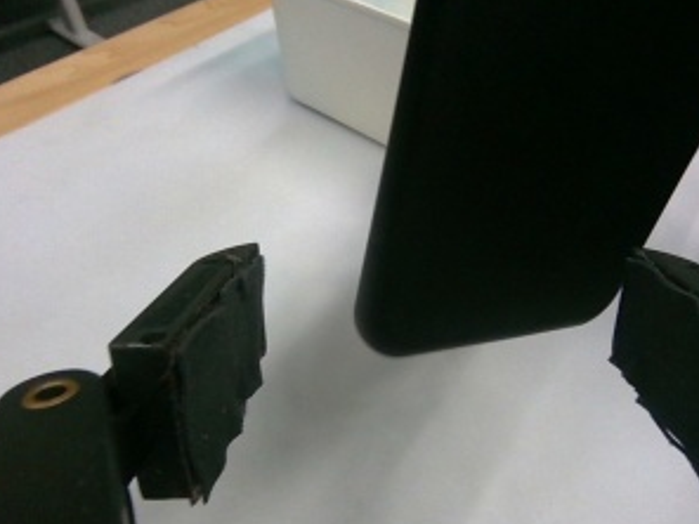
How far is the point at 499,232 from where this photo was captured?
0.346 ft

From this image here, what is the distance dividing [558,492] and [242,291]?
0.182 m

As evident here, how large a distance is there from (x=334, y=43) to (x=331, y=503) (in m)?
0.257

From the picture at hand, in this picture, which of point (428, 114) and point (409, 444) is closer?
point (428, 114)

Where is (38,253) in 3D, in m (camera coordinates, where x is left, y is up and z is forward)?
(0.167, 0.005, 0.292)

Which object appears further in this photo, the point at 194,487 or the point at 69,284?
the point at 69,284

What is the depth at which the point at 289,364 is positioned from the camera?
0.810 feet

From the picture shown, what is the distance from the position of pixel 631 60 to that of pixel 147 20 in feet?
6.708

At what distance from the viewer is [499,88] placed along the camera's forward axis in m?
0.085

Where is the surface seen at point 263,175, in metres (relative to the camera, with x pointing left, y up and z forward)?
(0.054, 0.055, 0.334)

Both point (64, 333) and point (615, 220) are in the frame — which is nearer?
point (615, 220)

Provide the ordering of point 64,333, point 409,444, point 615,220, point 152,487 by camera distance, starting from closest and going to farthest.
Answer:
point 152,487 < point 615,220 < point 409,444 < point 64,333

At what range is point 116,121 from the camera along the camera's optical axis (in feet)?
1.219

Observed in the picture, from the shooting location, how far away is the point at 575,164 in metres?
0.102

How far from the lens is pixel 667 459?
0.214 meters

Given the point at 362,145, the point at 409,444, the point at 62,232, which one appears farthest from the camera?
the point at 362,145

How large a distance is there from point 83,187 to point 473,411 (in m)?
0.264

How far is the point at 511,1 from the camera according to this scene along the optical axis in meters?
0.076

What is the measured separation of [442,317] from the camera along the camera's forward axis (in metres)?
0.113

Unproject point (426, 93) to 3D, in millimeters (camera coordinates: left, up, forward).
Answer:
(-13, 27, 82)

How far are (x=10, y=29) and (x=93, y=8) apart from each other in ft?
0.876

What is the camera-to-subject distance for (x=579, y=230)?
114mm

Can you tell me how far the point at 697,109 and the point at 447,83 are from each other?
63mm
